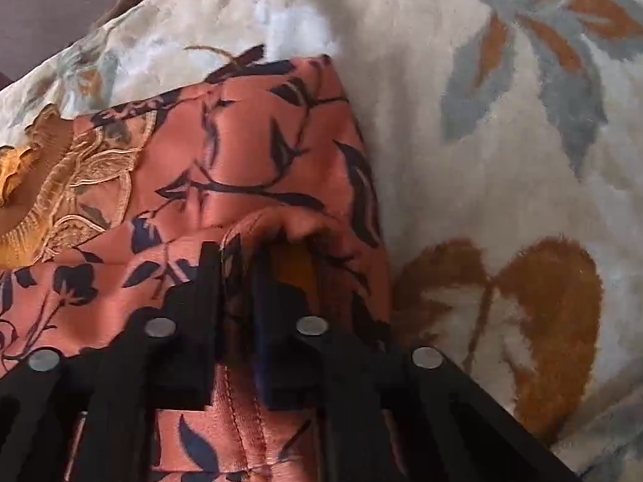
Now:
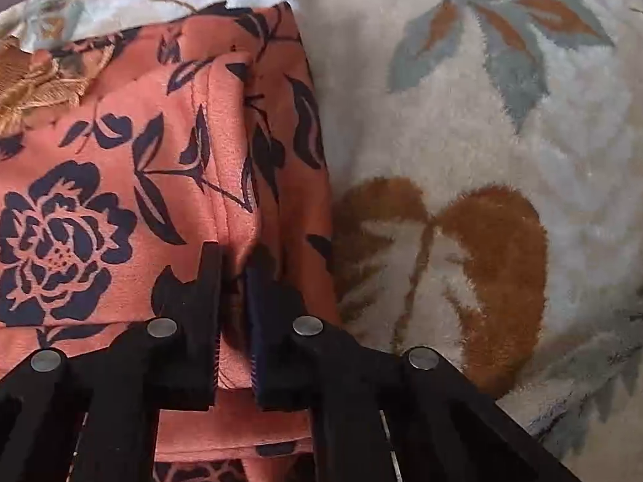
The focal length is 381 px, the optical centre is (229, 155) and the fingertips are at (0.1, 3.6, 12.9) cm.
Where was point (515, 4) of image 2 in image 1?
[565, 11]
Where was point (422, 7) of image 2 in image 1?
[469, 28]
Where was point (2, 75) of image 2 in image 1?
[47, 148]
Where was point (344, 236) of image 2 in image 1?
[405, 308]
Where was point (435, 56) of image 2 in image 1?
[488, 91]
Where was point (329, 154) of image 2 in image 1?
[386, 224]
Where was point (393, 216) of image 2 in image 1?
[453, 282]
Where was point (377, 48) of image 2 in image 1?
[427, 88]
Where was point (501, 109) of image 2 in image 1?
[559, 149]
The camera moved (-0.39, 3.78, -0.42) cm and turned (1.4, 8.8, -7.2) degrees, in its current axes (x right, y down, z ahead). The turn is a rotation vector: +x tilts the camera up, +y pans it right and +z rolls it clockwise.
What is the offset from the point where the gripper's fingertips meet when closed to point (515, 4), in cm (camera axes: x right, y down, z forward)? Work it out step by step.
Same point in image 1: (565, 11)
Lens distortion: too large to triangulate
Estimated depth: about 16.5 cm
Right of the camera: about 17.1 cm
Down from the camera: about -9.0 cm
Offset = (right, down, depth) - fingertips = (17.1, -9.0, 16.5) - (0.1, 3.6, 12.9) = (17.0, -12.6, 3.6) cm
Is that point where the fingertips would close? no
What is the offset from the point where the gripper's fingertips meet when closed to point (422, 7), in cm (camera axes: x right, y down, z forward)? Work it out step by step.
Same point in image 1: (469, 28)
Lens distortion: too large to triangulate
Estimated depth: about 18.4 cm
Right of the camera: about 11.0 cm
Down from the camera: about -8.4 cm
Offset = (right, down, depth) - fingertips = (11.0, -8.4, 18.4) - (0.1, 3.6, 12.9) = (10.9, -12.0, 5.5) cm
Is that point where the fingertips would close? no
